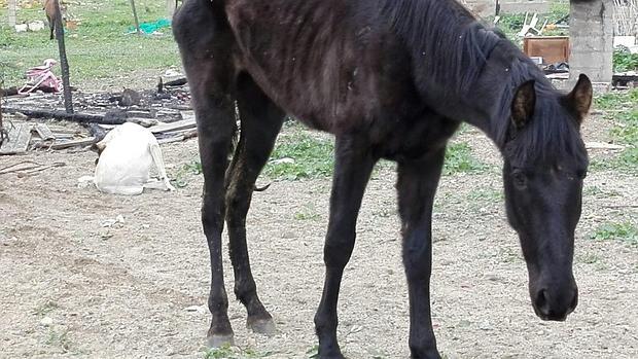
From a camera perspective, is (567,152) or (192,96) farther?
(192,96)

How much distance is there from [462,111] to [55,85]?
45.2 ft

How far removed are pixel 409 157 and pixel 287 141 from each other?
6760mm

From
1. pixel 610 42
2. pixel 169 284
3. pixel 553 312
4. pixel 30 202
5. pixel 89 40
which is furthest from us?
pixel 89 40

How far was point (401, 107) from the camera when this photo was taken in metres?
4.47

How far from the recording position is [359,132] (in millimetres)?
4555

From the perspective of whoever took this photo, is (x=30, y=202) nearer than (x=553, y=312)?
No

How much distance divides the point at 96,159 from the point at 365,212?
152 inches

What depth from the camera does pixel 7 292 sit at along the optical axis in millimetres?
6102

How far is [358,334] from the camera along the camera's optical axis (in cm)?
538

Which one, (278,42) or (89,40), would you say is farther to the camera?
(89,40)

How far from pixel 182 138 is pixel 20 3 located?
2922 centimetres

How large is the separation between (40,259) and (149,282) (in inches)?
37.0

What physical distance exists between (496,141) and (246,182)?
6.83 ft

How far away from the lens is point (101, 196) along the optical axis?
918 centimetres

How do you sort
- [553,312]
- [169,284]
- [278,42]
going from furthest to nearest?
1. [169,284]
2. [278,42]
3. [553,312]

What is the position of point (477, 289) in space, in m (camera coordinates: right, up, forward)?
(1.01, -0.70, 6.20)

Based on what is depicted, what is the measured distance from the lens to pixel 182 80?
1744cm

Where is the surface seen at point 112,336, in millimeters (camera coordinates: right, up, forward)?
(-1134, -865, 5359)

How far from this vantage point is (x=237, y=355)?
502 centimetres

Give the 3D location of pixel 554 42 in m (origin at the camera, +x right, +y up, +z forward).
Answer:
(4.19, 2.44, 17.39)

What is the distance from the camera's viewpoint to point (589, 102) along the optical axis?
3.89m

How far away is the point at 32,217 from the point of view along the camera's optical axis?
26.9ft
